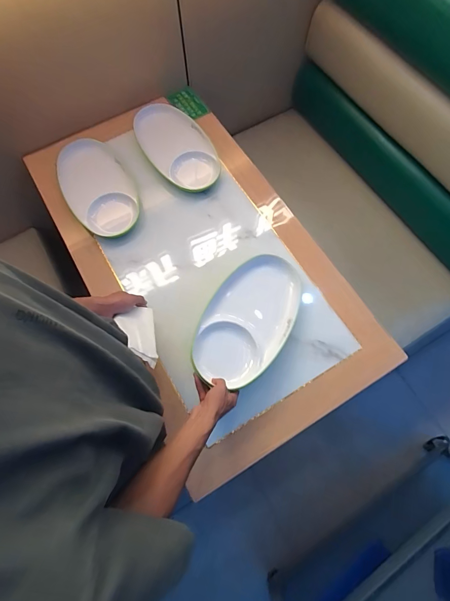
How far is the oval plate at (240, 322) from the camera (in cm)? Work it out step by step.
Edge pixels: (287, 262), (206, 384)
Real span ≈ 33.7 cm
Span in the image = √((287 - 206)² + (384 - 262)²) = 146 px
Focal length ≈ 320 px
Distance = focal length · real span / span in the image = 320 · 33.7 / 146 = 73.9 cm
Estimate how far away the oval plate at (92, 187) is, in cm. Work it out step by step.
Edge pixels: (64, 146), (128, 232)
Real span ≈ 30.3 cm
Span in the image = √((128 - 64)² + (232 - 146)²) = 107 px
Distance = focal length · real span / span in the image = 320 · 30.3 / 107 = 90.6 cm
